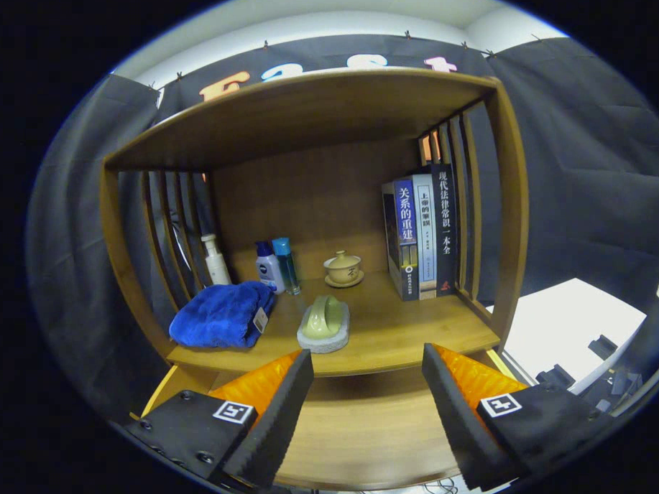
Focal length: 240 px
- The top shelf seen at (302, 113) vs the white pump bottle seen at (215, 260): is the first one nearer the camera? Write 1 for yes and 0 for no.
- 1
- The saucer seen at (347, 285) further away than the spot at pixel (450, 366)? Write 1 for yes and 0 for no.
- 1
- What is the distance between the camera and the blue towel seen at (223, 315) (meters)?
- 0.346 m
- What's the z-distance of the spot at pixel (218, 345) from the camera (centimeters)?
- 31.4 cm
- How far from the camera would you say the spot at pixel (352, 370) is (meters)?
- 0.255 m
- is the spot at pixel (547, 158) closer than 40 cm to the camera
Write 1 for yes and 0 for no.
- 0
